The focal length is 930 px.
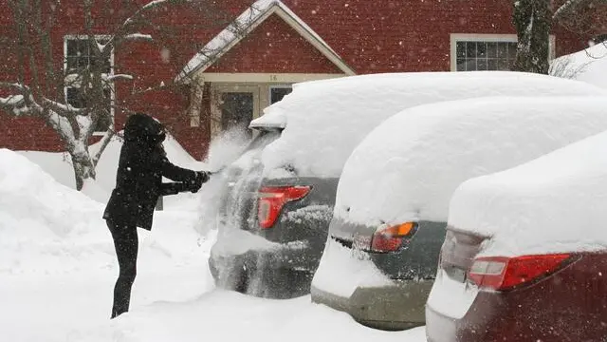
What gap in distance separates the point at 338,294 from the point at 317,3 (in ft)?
64.0

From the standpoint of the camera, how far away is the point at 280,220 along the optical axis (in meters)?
6.71

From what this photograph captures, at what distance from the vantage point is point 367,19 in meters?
24.5

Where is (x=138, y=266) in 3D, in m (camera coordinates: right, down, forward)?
(-2.00, 1.16, 11.27)

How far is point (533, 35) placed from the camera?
18.8 meters

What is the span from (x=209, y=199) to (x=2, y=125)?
16911 mm

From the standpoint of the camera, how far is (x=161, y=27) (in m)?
20.1

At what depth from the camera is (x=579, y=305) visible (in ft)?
12.5

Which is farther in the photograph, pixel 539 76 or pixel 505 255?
pixel 539 76

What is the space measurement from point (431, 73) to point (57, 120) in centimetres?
1341

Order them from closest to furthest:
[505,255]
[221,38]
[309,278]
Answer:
[505,255] → [309,278] → [221,38]

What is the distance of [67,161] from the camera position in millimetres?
21891

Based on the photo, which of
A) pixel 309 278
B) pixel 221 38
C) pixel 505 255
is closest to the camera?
pixel 505 255

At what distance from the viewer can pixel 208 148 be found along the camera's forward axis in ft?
76.7

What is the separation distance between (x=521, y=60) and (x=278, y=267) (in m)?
13.5

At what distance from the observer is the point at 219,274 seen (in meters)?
7.40

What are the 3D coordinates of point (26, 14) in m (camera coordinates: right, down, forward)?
(-5.62, -3.16, 18.78)

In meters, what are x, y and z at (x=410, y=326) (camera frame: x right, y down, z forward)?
(0.63, 0.91, 5.46)

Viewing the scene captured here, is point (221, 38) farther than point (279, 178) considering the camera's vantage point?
Yes

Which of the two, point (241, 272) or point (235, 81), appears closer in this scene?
point (241, 272)

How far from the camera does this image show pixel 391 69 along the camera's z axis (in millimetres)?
24625

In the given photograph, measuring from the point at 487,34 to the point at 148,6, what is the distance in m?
9.82

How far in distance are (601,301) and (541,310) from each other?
248mm
